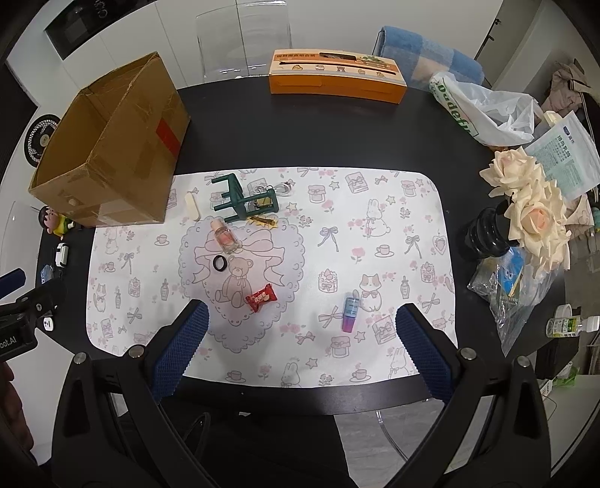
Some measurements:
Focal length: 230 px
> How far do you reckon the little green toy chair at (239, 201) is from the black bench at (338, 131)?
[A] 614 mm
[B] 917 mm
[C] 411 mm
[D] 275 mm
[D] 275 mm
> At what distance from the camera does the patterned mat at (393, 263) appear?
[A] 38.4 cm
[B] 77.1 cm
[A] 38.4 cm
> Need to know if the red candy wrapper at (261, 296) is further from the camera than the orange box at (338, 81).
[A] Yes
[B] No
[B] No
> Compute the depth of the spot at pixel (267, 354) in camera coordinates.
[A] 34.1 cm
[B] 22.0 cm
[A] 34.1 cm
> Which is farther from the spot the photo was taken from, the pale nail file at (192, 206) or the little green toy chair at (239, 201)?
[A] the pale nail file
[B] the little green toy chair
[A] the pale nail file
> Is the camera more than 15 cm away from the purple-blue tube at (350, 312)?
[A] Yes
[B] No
[A] Yes
